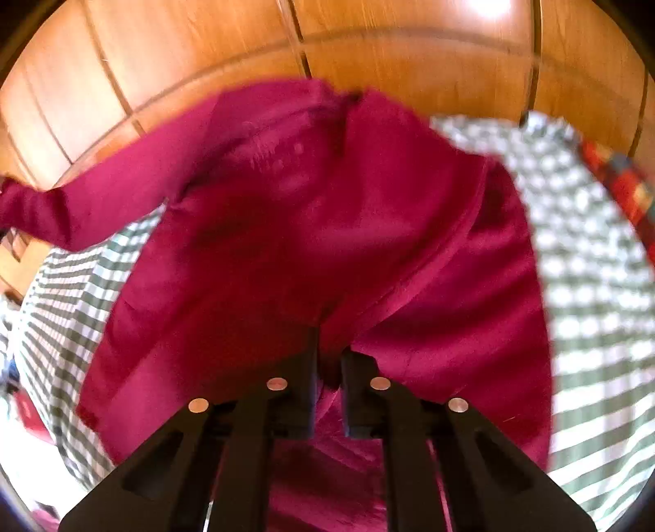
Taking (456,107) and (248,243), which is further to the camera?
(456,107)

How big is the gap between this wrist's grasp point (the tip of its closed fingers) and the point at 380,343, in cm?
2.7

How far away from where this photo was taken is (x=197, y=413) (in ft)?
0.200

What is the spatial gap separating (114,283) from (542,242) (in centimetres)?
49.3

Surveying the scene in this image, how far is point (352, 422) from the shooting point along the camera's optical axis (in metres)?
0.066

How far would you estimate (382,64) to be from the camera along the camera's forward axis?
288 millimetres

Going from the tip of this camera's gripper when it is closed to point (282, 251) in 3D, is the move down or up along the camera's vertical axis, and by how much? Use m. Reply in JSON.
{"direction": "up", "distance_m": 0.054}

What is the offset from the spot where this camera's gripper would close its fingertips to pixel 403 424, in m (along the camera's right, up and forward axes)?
(0.019, -0.004, -0.071)

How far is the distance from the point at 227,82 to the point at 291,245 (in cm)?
37.6

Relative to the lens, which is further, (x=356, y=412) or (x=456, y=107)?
(x=456, y=107)

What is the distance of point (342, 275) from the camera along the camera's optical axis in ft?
0.518

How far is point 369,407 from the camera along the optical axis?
71 mm

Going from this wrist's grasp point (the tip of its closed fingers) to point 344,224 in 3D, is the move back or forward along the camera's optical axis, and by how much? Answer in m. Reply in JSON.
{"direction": "forward", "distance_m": 0.046}

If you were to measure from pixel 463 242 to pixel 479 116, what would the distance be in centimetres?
36.8

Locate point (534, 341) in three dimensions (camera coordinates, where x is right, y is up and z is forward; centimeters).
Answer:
(12.9, -4.2, 11.5)

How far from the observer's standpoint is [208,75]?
304 millimetres

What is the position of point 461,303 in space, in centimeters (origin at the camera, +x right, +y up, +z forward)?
(8.2, -1.8, 14.0)

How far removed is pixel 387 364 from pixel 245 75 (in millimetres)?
461

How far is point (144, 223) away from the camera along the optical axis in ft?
0.961

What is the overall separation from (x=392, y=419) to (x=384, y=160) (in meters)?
0.189

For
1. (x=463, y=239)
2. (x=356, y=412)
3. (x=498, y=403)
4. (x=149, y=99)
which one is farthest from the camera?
(x=149, y=99)

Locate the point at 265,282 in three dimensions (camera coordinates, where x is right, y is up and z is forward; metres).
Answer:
(-0.042, -0.005, 0.168)

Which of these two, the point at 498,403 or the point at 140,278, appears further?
the point at 140,278

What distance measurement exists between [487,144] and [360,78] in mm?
226

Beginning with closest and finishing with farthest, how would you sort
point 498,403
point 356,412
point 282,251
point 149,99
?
1. point 356,412
2. point 498,403
3. point 282,251
4. point 149,99

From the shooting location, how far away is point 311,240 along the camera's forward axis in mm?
178

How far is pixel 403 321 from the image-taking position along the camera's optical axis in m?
0.139
